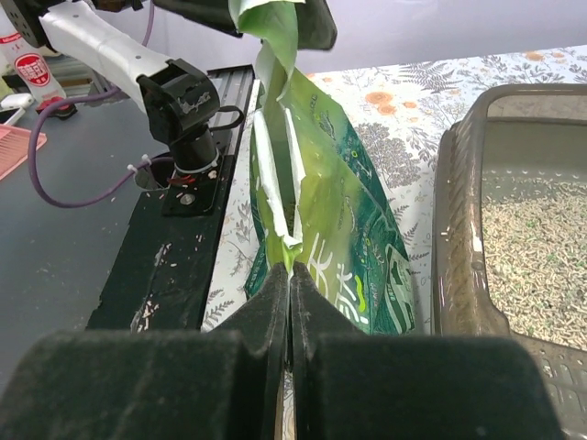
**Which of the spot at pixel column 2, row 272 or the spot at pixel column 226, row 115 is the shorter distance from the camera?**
The spot at pixel column 2, row 272.

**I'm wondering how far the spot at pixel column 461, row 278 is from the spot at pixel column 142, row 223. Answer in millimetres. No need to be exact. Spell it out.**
Three hundred eighty-three millimetres.

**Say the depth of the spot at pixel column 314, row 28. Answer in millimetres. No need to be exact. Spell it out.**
Two hundred twenty-five millimetres.

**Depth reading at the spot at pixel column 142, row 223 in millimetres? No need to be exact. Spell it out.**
Four hundred sixty-seven millimetres.

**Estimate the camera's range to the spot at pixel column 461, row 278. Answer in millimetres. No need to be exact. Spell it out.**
Two hundred fifty-three millimetres.

